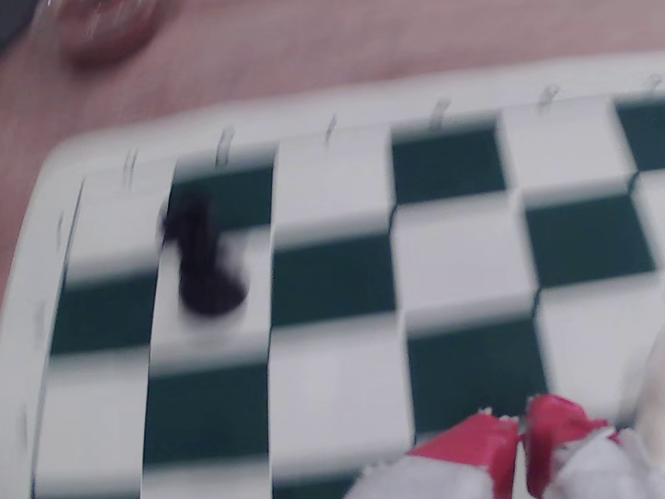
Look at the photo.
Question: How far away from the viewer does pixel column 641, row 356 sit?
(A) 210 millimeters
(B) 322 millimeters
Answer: A

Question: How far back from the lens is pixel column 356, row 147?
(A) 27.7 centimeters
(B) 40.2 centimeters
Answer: A

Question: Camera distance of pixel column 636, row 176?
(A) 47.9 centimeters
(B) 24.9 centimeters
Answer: B

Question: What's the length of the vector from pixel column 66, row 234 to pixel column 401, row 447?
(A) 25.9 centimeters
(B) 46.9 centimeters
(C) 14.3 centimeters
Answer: C

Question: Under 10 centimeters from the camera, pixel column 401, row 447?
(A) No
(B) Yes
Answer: A

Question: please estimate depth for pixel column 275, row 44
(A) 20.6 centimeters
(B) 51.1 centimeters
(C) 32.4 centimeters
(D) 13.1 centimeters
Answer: C

